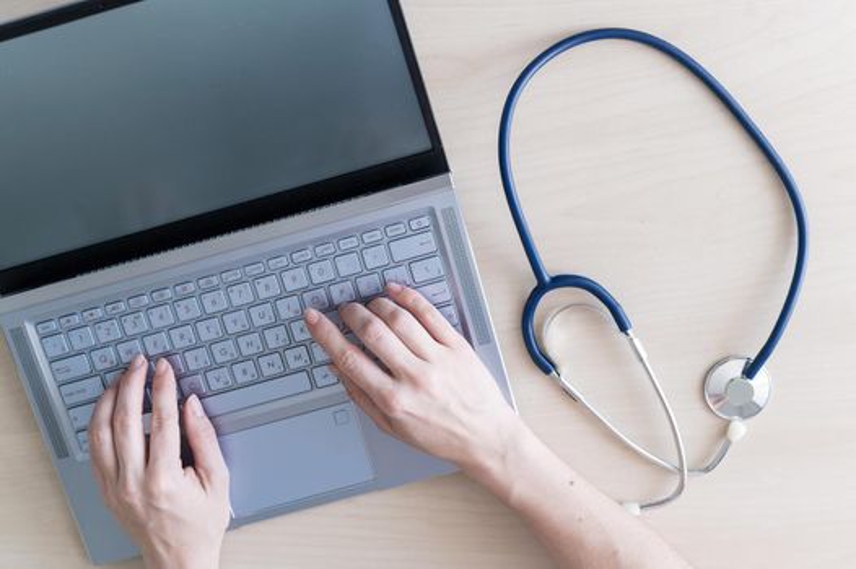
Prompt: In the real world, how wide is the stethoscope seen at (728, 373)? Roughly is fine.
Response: That'd be about 20cm.

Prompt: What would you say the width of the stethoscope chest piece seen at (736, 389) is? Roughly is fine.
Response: That'd be about 4cm.

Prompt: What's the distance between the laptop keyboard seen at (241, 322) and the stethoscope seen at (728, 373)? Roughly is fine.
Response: They're about 34cm apart.

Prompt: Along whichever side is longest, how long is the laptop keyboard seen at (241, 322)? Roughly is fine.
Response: About 27cm, I think.

